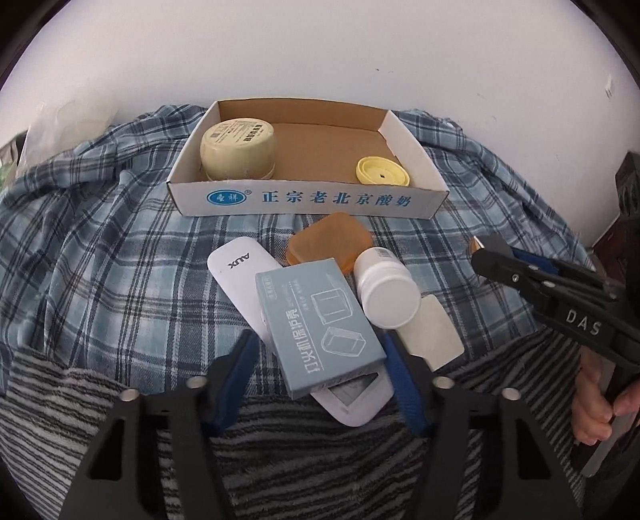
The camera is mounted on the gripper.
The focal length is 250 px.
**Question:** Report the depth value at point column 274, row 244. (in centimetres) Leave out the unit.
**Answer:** 18.0

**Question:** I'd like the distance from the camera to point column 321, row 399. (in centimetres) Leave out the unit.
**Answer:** 11.0

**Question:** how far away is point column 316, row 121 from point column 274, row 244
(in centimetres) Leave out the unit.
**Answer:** 21.7

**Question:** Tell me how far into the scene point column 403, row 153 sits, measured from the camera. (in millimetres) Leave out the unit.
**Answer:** 262

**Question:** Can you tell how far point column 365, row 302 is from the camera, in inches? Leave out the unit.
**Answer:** 4.7

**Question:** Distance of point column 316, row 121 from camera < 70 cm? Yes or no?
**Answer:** yes

